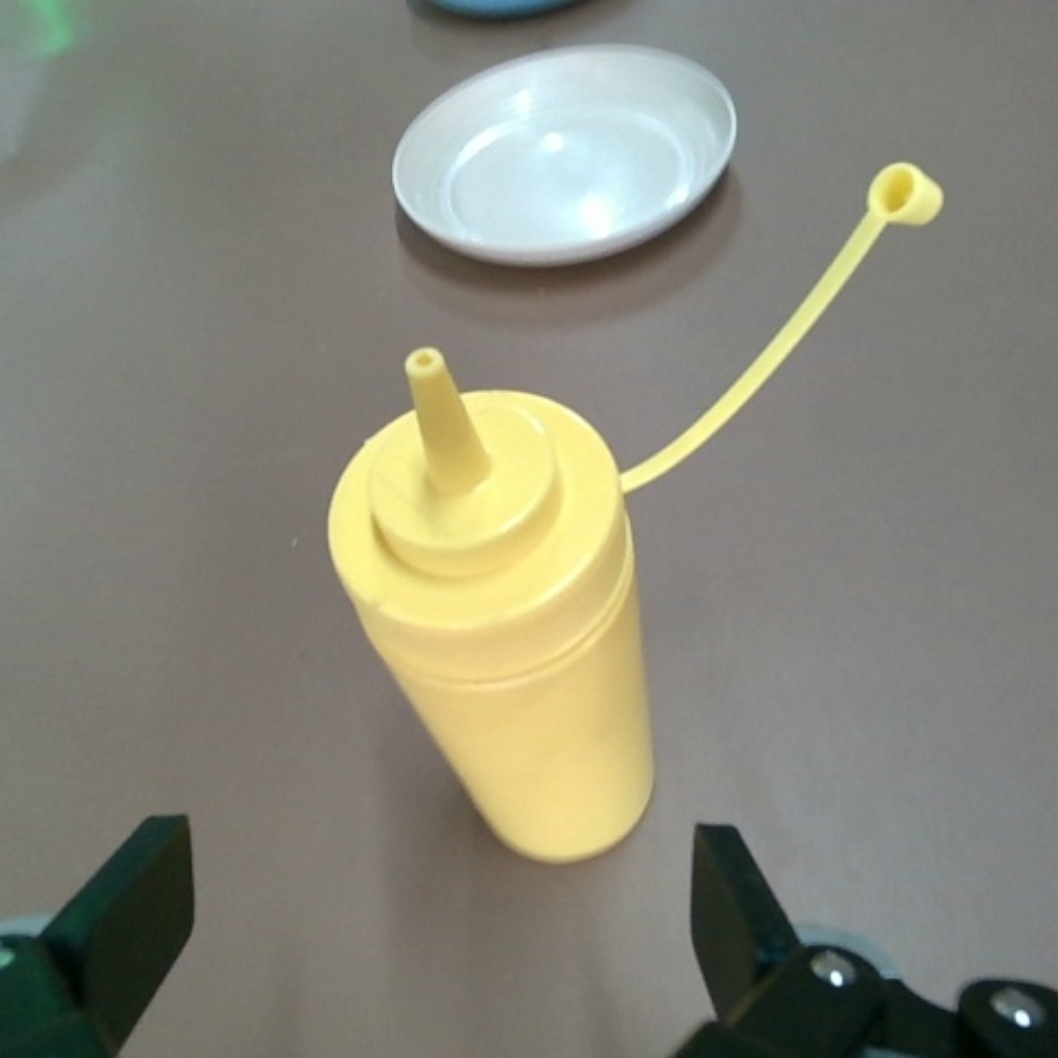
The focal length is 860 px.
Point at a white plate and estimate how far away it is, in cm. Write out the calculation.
Position in the image: (560, 155)
Edges: (397, 198), (734, 113)
Size in the image = √((734 − 397)² + (198 − 113)²) = 348 px
Actual size ≈ 19.9 cm
Distance from the camera = focal length × actual size / size in the image = 860 × 19.9 / 348 = 49.2 cm
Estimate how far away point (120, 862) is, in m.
0.131
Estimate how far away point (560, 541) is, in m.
0.155
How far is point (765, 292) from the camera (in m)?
0.420
